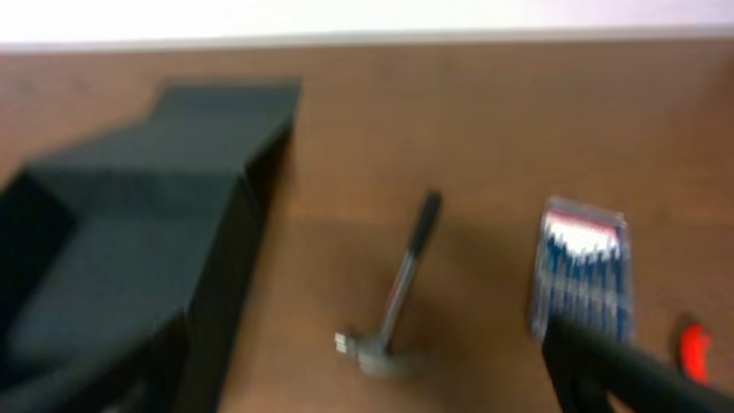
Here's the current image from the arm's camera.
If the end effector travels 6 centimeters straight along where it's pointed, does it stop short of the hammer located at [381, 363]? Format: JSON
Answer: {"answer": true}
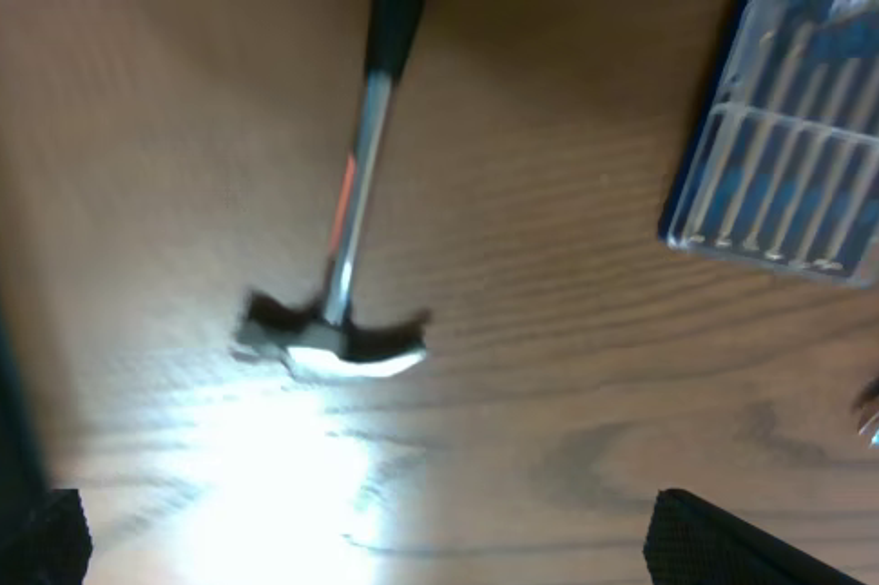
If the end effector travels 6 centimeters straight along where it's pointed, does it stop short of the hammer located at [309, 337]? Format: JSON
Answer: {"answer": true}
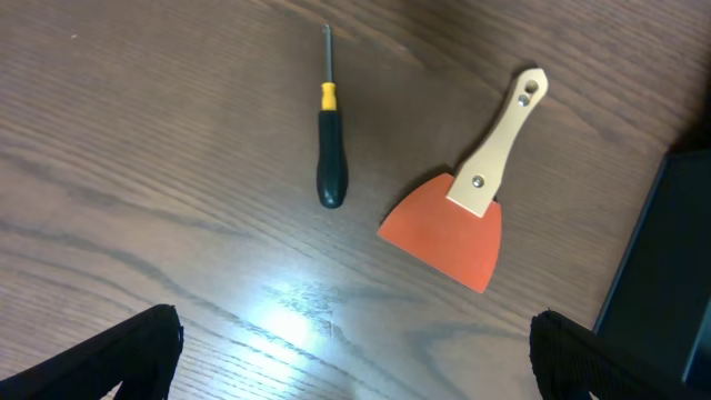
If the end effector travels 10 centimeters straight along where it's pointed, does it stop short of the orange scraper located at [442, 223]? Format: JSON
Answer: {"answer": true}
